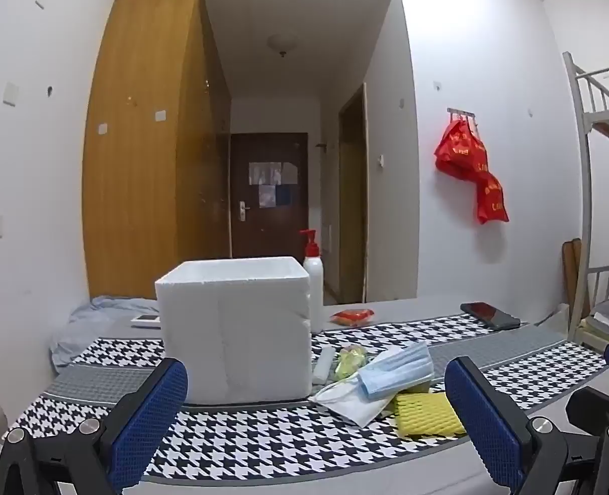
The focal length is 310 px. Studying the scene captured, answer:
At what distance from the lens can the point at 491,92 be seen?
1.537 m

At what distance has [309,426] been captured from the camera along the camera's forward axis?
0.306 meters

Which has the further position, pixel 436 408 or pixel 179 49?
pixel 179 49

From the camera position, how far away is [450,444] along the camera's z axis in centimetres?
24.7

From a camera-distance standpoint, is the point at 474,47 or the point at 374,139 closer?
the point at 474,47

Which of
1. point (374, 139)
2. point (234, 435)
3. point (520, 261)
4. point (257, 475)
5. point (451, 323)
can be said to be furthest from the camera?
point (374, 139)

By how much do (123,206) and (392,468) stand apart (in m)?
1.667

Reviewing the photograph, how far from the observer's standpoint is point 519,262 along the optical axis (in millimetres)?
1683

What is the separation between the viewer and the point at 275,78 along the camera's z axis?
3.269 m

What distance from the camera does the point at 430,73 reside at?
147.5 centimetres

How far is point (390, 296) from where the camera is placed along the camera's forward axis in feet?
6.442

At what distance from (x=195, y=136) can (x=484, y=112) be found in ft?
6.107

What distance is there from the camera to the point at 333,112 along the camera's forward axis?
10.796ft

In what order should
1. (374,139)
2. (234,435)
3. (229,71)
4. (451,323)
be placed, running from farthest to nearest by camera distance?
1. (229,71)
2. (374,139)
3. (451,323)
4. (234,435)

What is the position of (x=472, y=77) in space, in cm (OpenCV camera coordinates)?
(102.7, -108.5, 150.9)

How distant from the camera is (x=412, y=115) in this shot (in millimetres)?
1547

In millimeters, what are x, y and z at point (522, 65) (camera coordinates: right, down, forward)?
(1566, -1383, 1551)

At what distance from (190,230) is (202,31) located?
143.2 centimetres

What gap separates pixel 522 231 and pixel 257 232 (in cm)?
315.5

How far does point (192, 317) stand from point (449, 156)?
59.57 inches

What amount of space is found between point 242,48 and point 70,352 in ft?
9.149

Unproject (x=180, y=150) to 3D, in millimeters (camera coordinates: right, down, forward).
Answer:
(-683, -540, 1554)

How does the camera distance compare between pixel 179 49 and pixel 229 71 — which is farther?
pixel 229 71
